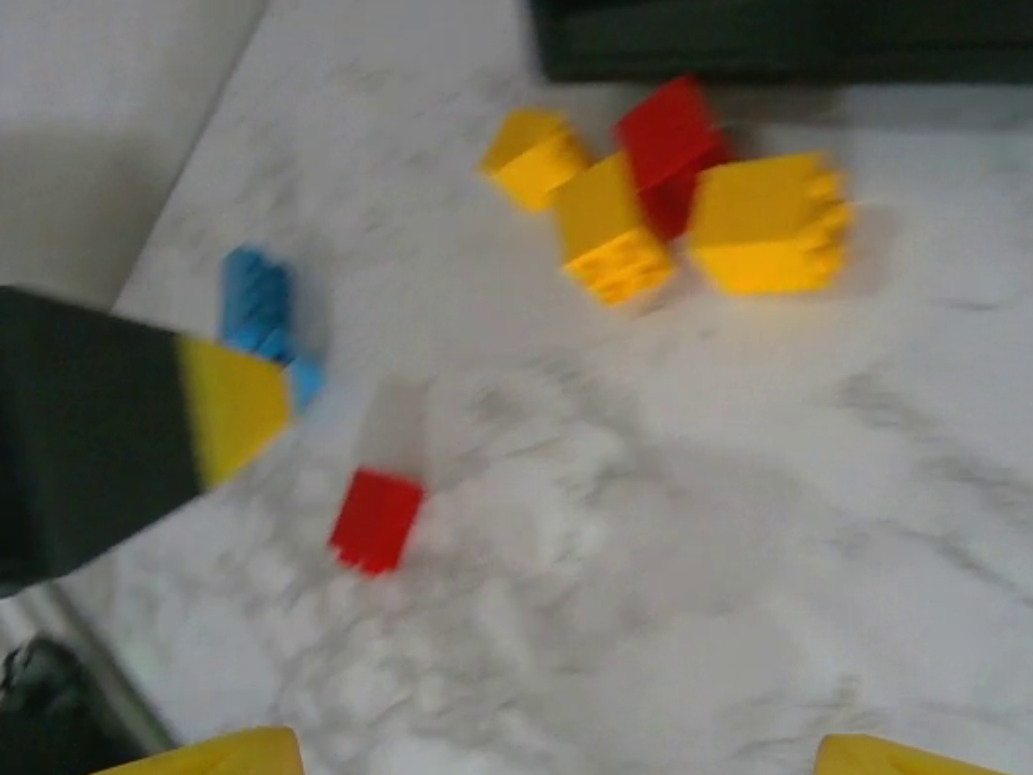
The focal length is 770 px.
If a photographer sorted just the red lego @ [668, 136] and the blue lego @ [255, 325] into near and far layers, would the red lego @ [668, 136] go in the background or the foreground?

The foreground.

With x set to the blue lego @ [255, 325]'s center column, would img[:, :x] contain the red lego @ [668, 136]'s center?

No.

From the camera's view, which side of the blue lego @ [255, 325] should I push, left or right, to slide it away from the yellow lego @ [769, 224]?

Right.

In a depth map coloured red for near and blue for far, would the blue lego @ [255, 325] be bluer than the yellow lego @ [769, 224]?

Yes.

With a dark bar growing down from the image's top, would the red lego @ [668, 136] stay uncovered longer than the blue lego @ [255, 325]?

No.

